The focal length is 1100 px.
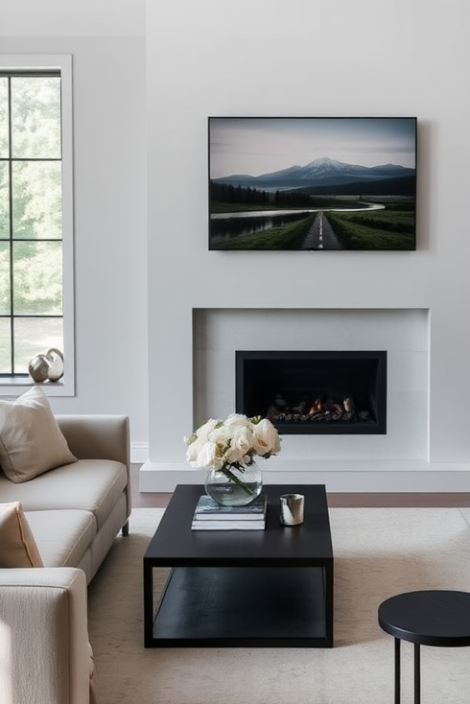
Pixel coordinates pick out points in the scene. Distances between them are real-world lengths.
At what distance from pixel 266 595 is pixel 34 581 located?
1.95 metres

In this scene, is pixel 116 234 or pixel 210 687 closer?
pixel 210 687

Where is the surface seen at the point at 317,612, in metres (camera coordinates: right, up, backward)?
(0.34, -1.07, -4.60)

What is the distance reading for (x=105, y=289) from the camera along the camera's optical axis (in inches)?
291

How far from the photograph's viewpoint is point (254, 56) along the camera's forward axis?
6.38 metres

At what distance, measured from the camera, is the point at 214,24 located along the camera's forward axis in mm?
6369

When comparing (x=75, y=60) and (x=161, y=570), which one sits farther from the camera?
(x=75, y=60)

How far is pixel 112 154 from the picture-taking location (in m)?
7.28

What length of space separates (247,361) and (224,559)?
2665mm

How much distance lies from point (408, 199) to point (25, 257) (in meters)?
2.71

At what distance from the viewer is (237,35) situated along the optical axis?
6.37 metres

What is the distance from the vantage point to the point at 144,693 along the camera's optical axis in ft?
12.8

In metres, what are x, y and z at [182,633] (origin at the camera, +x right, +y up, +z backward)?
(-0.20, -1.09, -4.39)

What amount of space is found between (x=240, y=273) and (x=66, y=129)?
5.47 ft

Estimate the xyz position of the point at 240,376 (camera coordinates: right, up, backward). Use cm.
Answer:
(4, -15, -675)

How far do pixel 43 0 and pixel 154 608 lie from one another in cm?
414

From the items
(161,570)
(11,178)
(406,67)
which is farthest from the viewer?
(11,178)

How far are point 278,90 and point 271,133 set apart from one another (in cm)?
26

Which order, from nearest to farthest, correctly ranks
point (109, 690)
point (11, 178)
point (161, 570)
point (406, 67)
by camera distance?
point (109, 690) < point (161, 570) < point (406, 67) < point (11, 178)

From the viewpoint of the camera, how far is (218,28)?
251 inches

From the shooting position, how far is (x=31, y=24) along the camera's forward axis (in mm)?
7194

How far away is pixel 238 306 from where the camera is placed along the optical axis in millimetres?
6612

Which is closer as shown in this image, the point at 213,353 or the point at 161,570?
the point at 161,570
